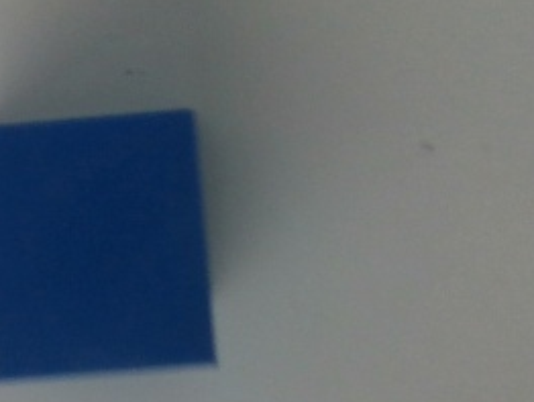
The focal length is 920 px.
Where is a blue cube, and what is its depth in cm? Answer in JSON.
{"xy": [80, 245], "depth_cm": 17.8}
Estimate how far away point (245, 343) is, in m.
0.237
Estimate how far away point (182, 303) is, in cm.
17.9
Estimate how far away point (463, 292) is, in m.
0.234
